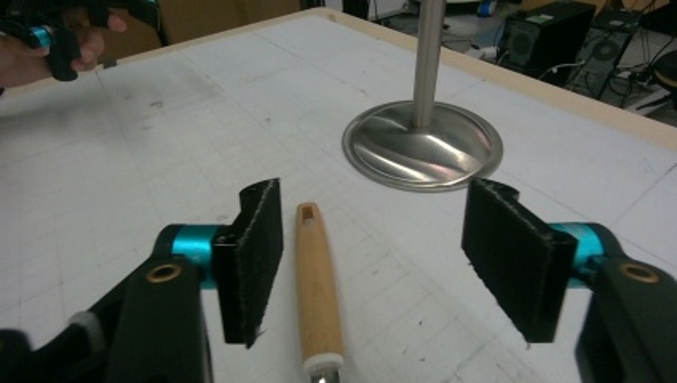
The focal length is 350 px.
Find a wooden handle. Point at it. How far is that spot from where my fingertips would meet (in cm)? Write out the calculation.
Where the fingertips would meet: pixel (365, 211), depth ≈ 11.2 cm
Wooden handle: pixel (318, 288), depth ≈ 19.5 cm
Forward = object depth − fingertip depth = 19.5 − 11.2 = 8.3 cm
Right of the fingertips ≈ -2.0 cm
Down from the fingertips ≈ 4.8 cm
Distance = √(forward² + right² + down²) = √(8.3² + (-2.0)² + 4.8²) = 9.8 cm
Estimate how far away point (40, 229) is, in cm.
27.5
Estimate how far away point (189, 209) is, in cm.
27.9
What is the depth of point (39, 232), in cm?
27.2
